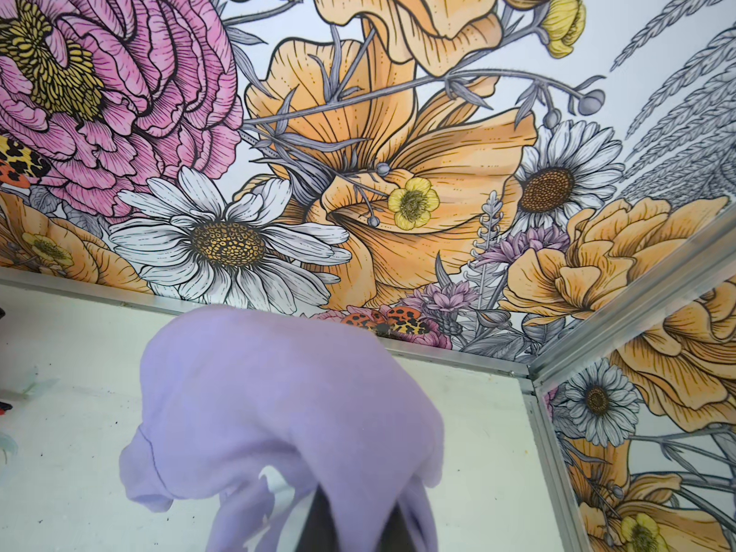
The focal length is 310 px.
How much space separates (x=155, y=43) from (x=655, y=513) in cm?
72.3

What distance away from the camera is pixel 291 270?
45.5 centimetres

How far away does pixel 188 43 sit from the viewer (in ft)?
0.894

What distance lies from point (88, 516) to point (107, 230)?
326 millimetres

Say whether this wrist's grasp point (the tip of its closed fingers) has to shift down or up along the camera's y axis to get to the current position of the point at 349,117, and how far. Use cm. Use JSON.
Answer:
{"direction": "up", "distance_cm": 19.9}

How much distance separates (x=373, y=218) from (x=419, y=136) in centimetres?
10.3

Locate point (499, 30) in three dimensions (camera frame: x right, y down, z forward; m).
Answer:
(0.103, -0.182, 0.261)

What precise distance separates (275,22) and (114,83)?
0.171 meters

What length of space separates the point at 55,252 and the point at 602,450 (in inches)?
34.29

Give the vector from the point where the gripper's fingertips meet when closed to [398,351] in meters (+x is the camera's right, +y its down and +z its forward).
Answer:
(0.056, 0.070, 0.445)

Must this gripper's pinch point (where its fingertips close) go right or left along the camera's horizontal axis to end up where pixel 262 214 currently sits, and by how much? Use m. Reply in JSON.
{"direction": "left", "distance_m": 0.129}

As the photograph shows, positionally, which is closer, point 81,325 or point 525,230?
point 525,230

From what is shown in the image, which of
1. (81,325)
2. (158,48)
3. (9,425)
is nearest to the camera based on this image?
(158,48)

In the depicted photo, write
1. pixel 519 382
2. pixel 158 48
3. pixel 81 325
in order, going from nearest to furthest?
1. pixel 158 48
2. pixel 81 325
3. pixel 519 382

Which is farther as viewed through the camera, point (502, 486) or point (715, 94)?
point (502, 486)

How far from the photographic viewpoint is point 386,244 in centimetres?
41.1

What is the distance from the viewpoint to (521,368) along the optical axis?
1.929 feet

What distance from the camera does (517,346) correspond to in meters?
0.565

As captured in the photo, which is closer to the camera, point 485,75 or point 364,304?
point 485,75

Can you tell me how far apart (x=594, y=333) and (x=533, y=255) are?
7.18 inches

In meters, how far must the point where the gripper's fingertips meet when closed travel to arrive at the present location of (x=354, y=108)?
0.294

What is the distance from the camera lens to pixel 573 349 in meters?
0.519

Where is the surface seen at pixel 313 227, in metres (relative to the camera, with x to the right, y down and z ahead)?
(-0.071, -0.057, 0.398)

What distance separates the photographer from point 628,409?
0.444 metres

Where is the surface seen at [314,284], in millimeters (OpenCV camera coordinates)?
(-84, 13, 474)

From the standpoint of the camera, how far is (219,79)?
289 mm

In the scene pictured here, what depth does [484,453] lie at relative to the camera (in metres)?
0.451
